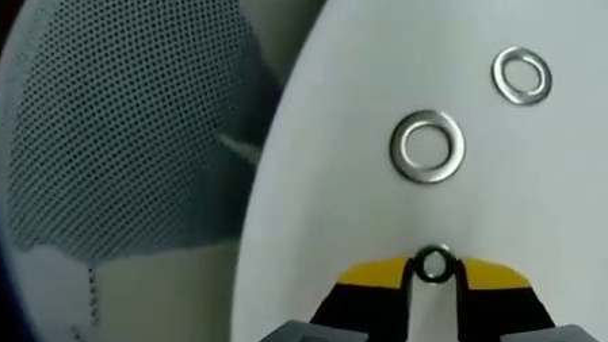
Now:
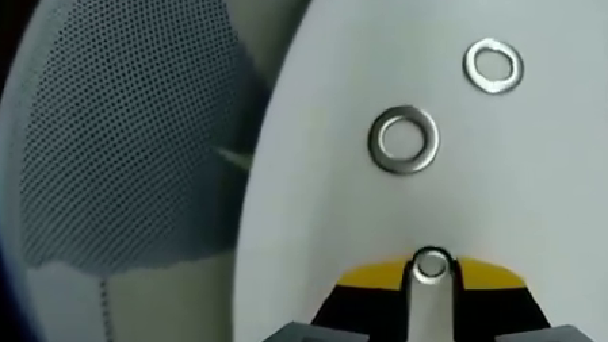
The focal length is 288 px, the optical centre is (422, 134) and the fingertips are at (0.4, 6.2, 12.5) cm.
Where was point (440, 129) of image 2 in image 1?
[466, 138]
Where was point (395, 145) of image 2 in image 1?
[418, 152]
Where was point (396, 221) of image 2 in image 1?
[407, 224]
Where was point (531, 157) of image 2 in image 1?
[554, 172]
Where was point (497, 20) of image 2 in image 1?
[522, 29]
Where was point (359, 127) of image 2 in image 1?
[381, 130]
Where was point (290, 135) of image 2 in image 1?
[303, 132]
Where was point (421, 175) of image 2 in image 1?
[443, 184]
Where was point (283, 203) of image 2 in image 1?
[292, 203]
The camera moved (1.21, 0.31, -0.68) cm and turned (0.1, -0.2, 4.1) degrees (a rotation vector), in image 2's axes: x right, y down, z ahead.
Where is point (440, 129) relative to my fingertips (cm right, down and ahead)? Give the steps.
Match in image 1: (466, 138)
Lens distortion: small
With the camera's turn undone = (466, 138) rotated by (-0.1, 0.2, -4.1) degrees = (467, 135)
Disparity in x = 467 − 440 = 27 px
Pixels from centre = 467 − 422 = 45 px
Depth = (focal length × move right − pixels from centre × move ahead) / disparity = (288 × 1.21 − 45 × (-0.68)) / 27 = (348.48 − (-30.6)) / 27 = 379.08 / 27 = 14.0 cm
Right of the camera = (x − centre x) × depth / focal length = (440 − 422) × 14.0 / 288 = 0.9 cm
Down from the camera = (y − centre y) × depth / focal length = (129 − 134) × 14.0 / 288 = -0.2 cm
Offset = (right, down, depth) − fingertips = (0.9, -0.2, 14.0) − (0.4, 6.2, 12.5) = (0.5, -6.4, 1.5) cm
Between the fingers? no
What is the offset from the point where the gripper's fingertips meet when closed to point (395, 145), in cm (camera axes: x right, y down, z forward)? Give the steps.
Match in image 1: (418, 152)
Lens distortion: small
With the camera's turn undone = (418, 152) rotated by (-0.1, 0.2, -4.1) degrees = (420, 153)
Disparity in x = 420 − 395 = 25 px
Pixels from centre = 420 − 422 = -2 px
Depth = (focal length × move right − pixels from centre × move ahead) / disparity = (288 × 1.21 − (-2) × (-0.68)) / 25 = (348.48 − 1.36) / 25 = 347.12 / 25 = 13.9 cm
Right of the camera = (x − centre x) × depth / focal length = (395 − 422) × 13.9 / 288 = -1.3 cm
Down from the camera = (y − centre y) × depth / focal length = (145 − 134) × 13.9 / 288 = 0.5 cm
Offset = (right, down, depth) − fingertips = (-1.3, 0.5, 13.9) − (0.4, 6.2, 12.5) = (-1.7, -5.7, 1.4) cm
Between the fingers? no
